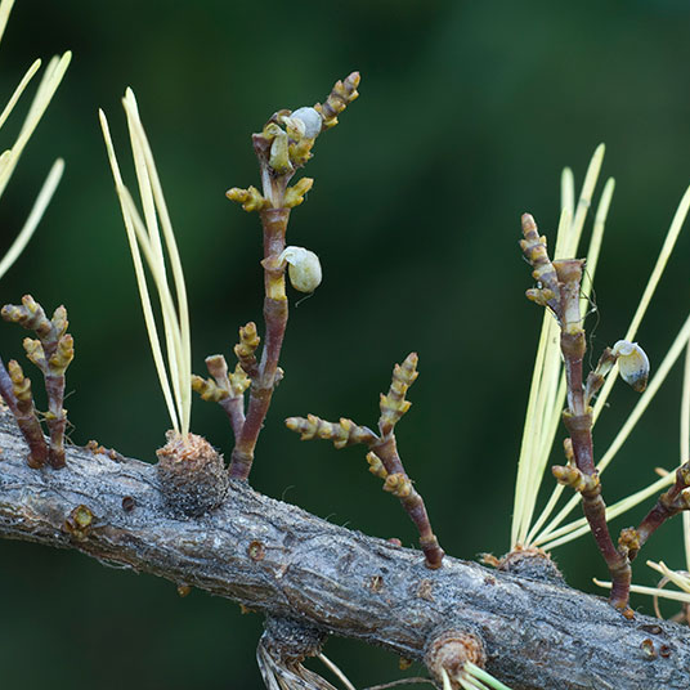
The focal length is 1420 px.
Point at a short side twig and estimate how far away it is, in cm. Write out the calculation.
Position in the image: (273, 215)
Opposite edges: (242, 478), (304, 107)
Apparent size = sqrt((304 - 242)^2 + (478 - 107)^2) = 376 px
Real size ≈ 2.6 cm
Depth = focal length * real size / apparent size = 1420 * 2.6 / 376 = 9.8 cm
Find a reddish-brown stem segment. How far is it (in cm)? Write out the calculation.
Position in the image: (578, 399)
Opposite edges: (528, 214), (628, 615)
Apparent size = sqrt((628 - 528)^2 + (615 - 214)^2) = 413 px
Real size ≈ 2.9 cm
Depth = focal length * real size / apparent size = 1420 * 2.9 / 413 = 10.0 cm
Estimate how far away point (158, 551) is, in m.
0.11
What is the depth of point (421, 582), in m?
0.11
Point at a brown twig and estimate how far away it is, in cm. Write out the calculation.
Position in the image: (381, 451)
Opposite edges: (350, 420), (438, 567)
Apparent size = sqrt((438 - 350)^2 + (567 - 420)^2) = 171 px
Real size ≈ 1.2 cm
Depth = focal length * real size / apparent size = 1420 * 1.2 / 171 = 10.0 cm
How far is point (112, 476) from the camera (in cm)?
11.5
